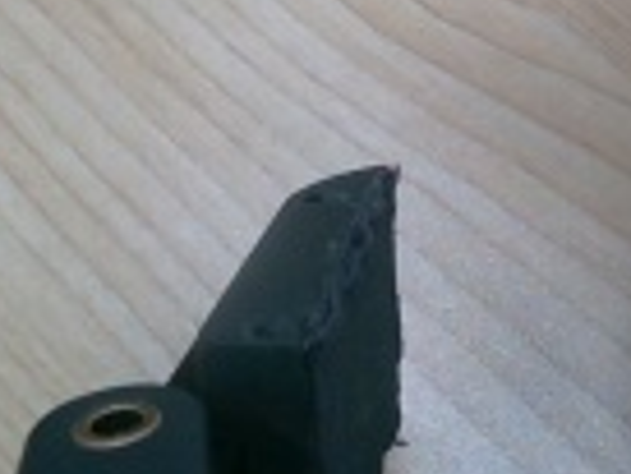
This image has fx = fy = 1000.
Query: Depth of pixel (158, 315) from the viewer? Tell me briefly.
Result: It's roughly 12.9 cm from the lens.
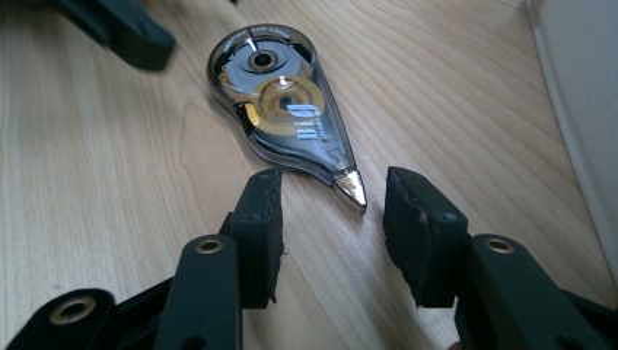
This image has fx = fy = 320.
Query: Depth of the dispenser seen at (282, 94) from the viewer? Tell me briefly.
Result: It's roughly 11.5 cm from the lens.
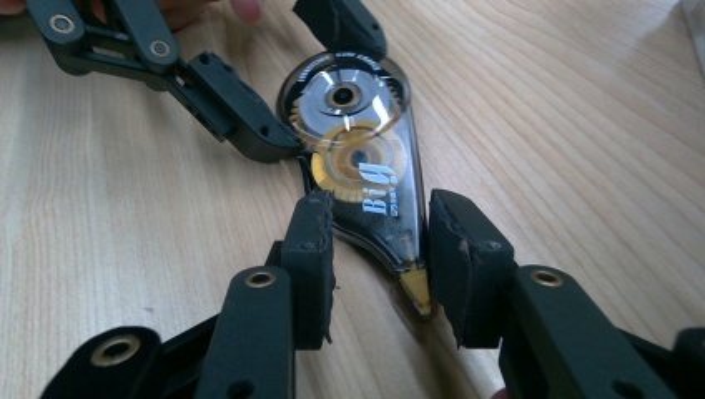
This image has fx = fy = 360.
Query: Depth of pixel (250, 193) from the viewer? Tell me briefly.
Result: It's roughly 12.9 cm from the lens.
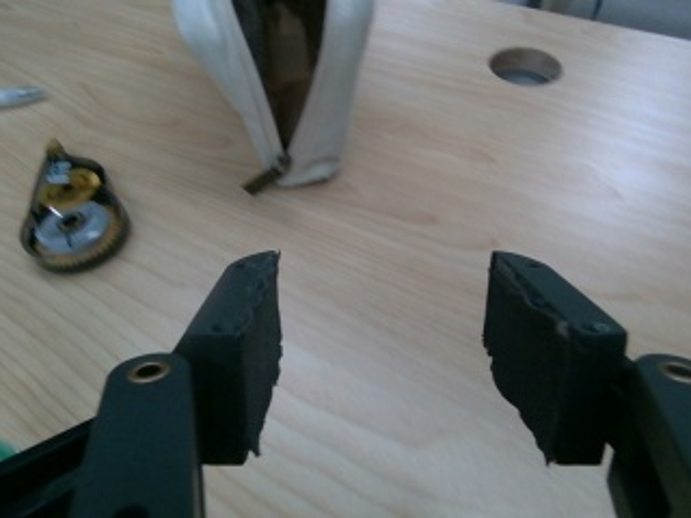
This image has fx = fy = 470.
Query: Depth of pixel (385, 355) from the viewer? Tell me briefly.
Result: It's roughly 19.8 cm from the lens.
